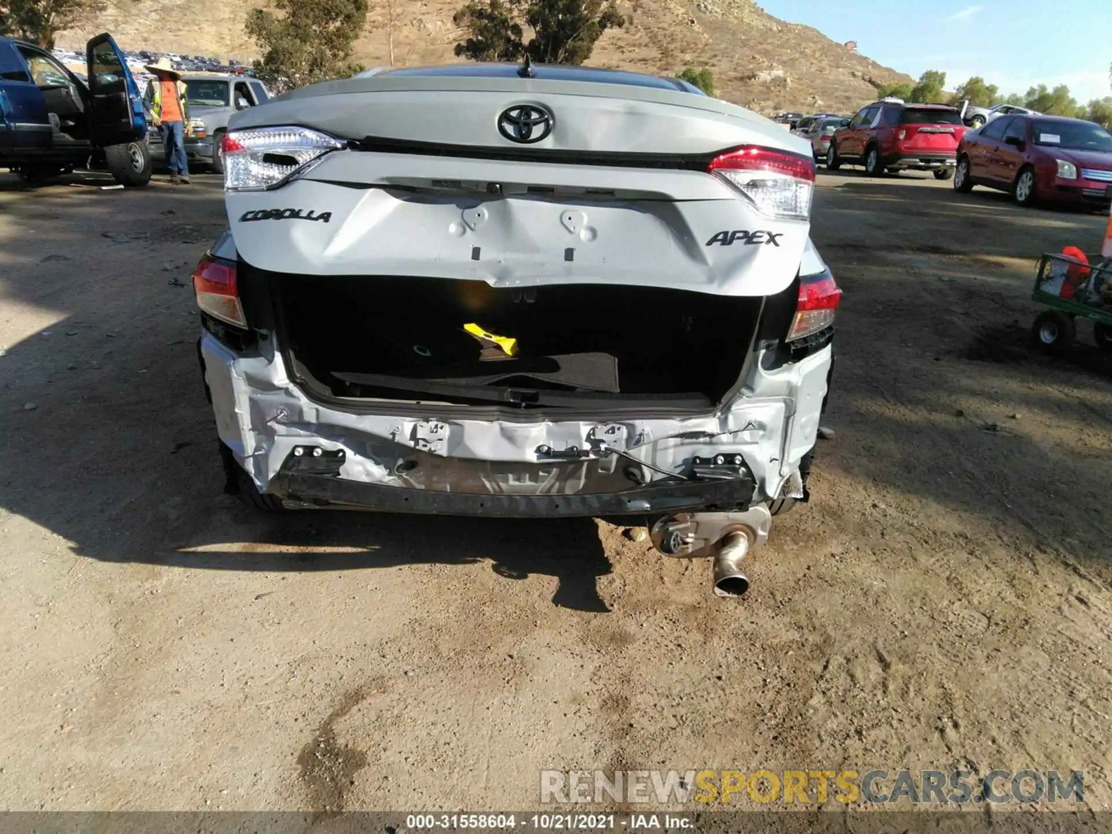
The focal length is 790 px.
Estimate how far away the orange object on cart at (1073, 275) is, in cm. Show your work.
Endpoints: (1071, 245), (1070, 298)
True size ≈ 37.3 cm
Apparent size = sqrt((1071 - 1070)^2 + (298 - 245)^2) = 53 px
Depth = focal length * true size / apparent size = 790 * 37.3 / 53 = 556.0 cm
